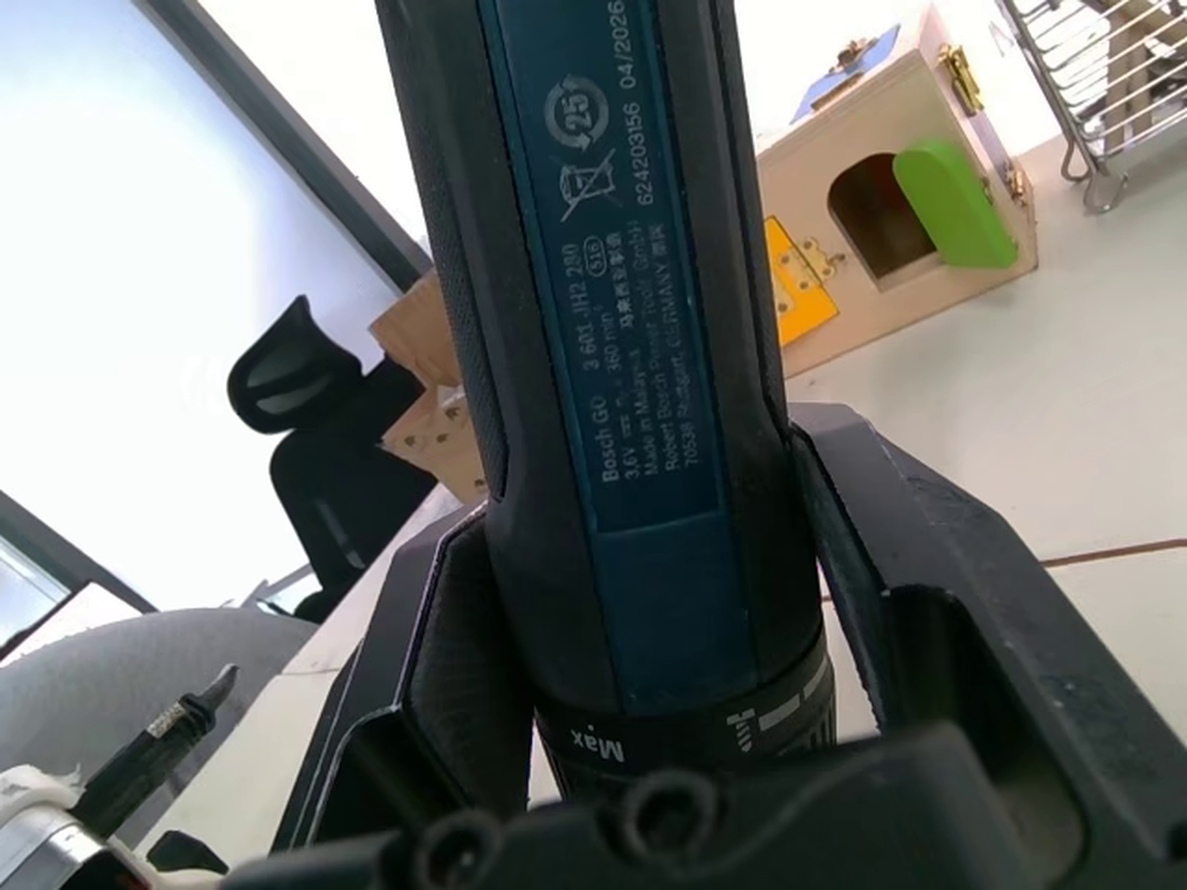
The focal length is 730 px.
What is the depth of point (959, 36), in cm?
39.2
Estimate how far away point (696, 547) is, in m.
0.070
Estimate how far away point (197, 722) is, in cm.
15.4
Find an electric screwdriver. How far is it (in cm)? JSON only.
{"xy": [579, 128], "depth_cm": 6.2}
